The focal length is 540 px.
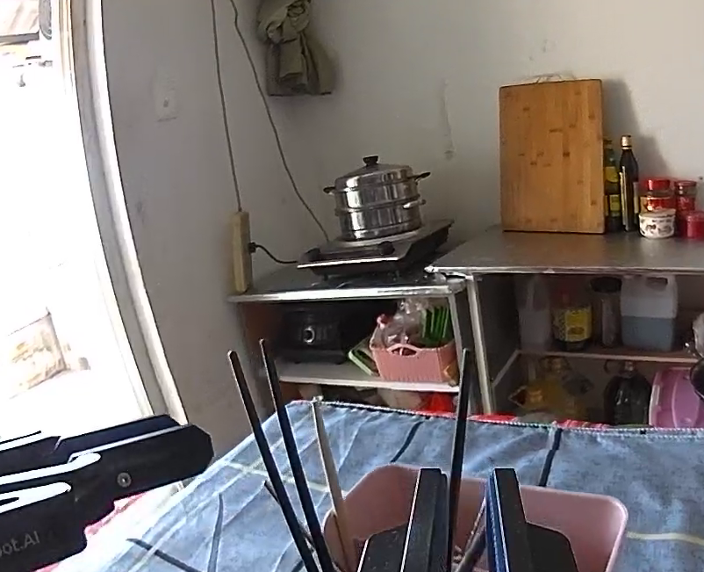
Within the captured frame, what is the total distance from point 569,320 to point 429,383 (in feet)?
1.450

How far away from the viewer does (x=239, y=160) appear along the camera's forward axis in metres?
1.602

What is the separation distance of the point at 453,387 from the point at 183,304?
765 mm

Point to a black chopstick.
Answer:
(457, 456)

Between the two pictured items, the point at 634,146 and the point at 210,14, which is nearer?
the point at 634,146

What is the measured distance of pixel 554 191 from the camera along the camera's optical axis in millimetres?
1418

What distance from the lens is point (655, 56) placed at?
1221 millimetres

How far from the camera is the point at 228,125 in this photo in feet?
5.118

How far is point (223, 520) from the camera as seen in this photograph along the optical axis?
0.494 meters

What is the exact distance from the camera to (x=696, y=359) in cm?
119.7

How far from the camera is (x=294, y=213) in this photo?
1794mm

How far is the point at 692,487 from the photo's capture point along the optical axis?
373 mm

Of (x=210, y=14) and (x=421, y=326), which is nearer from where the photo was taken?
(x=421, y=326)

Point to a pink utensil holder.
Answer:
(576, 531)

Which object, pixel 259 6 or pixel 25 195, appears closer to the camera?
pixel 259 6

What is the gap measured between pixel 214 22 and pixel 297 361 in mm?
1078

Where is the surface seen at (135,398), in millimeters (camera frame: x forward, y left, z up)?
(1489, 652, -308)

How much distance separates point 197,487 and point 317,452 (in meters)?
0.145

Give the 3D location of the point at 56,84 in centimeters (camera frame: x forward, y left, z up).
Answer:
(129.4, 85.9, 57.9)
